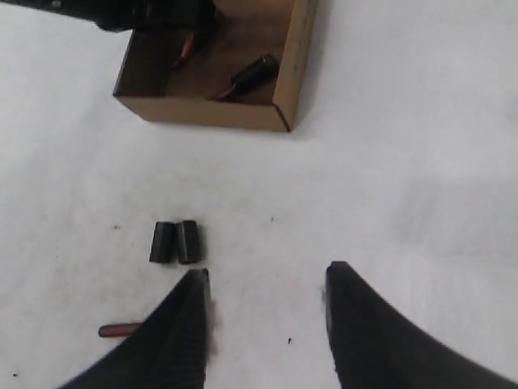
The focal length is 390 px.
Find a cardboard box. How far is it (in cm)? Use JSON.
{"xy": [193, 87], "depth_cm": 38.5}
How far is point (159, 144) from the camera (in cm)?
37.5
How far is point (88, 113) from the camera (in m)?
0.409
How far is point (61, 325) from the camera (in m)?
0.345
